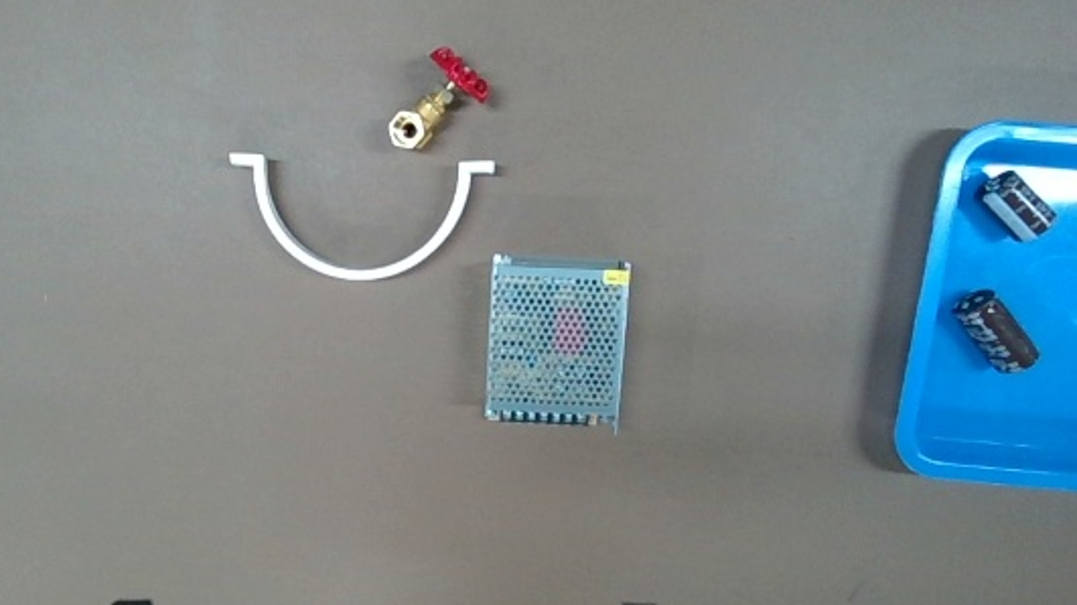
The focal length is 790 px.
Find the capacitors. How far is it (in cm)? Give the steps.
Pixel: (998, 329)
Endpoints: (967, 295), (1024, 369)
Span in pixels = sqrt((1024 - 967)^2 + (369 - 295)^2) = 93 px
Physical span: about 6.9 cm
Depth = focal length * physical span / span in pixels = 790 * 6.9 / 93 = 58.6 cm
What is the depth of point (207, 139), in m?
0.605
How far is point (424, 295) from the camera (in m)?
0.618
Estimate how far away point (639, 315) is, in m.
0.614
